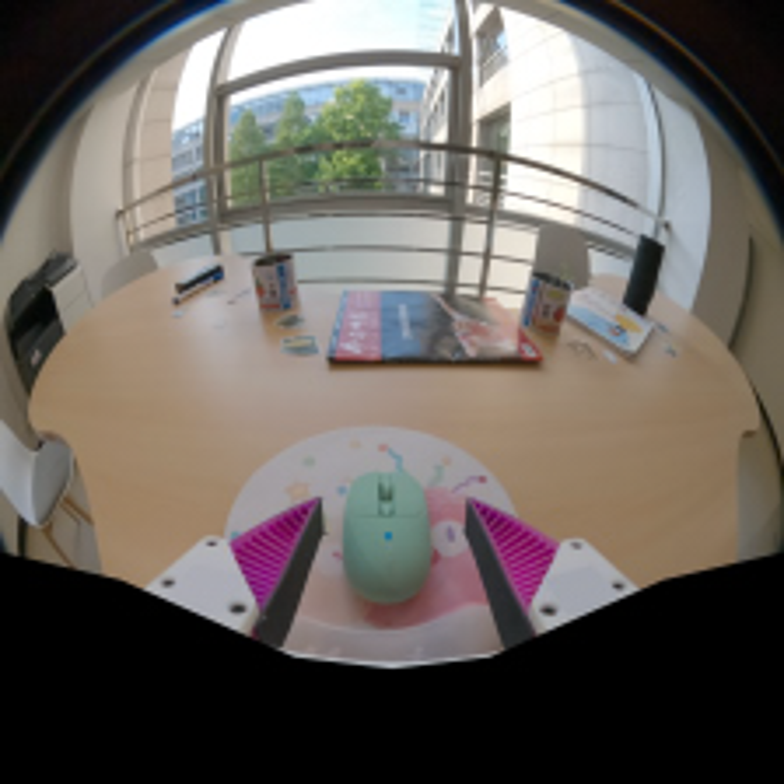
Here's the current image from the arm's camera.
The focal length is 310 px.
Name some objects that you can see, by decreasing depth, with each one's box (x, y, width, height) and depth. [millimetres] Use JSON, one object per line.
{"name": "white chair", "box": [532, 224, 60, 66], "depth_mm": 1179}
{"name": "magazine", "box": [567, 287, 87, 70], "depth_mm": 524}
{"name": "magazine", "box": [329, 290, 213, 74], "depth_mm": 434}
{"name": "printed mug", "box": [252, 252, 46, 60], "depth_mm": 429}
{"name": "printed mug", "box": [522, 273, 48, 59], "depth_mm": 408}
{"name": "green computer mouse", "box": [343, 472, 87, 134], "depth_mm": 169}
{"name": "round mouse pad", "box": [224, 427, 290, 238], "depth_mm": 154}

